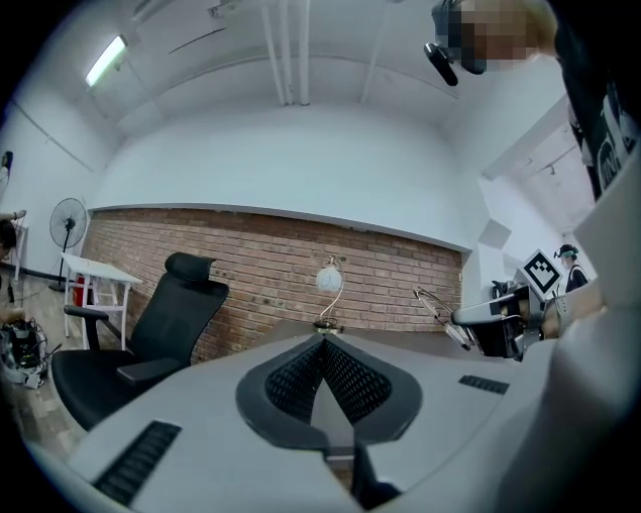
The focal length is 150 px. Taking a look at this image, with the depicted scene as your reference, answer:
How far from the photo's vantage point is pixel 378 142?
3.730 ft

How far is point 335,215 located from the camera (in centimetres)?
95.4

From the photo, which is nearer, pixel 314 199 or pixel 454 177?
pixel 314 199

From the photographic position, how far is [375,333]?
2.757 ft

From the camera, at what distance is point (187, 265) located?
0.72 meters

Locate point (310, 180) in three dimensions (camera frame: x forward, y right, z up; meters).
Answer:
(1.007, -0.072, 0.540)

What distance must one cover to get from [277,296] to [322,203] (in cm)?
68.1

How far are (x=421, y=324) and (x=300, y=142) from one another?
67.87 inches

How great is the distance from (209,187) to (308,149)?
0.84 m

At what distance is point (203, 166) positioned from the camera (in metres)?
1.02

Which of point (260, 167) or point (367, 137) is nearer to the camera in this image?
point (260, 167)

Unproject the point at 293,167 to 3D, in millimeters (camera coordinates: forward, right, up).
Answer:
(1030, -203, 668)

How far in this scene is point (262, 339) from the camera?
515mm

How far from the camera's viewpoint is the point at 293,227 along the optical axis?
42.02 inches

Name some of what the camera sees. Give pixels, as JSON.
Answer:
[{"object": "glasses", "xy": [441, 312]}]

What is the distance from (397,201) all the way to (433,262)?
1.872 ft

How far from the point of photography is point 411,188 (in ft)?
3.41

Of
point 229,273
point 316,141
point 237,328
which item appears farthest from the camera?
point 316,141
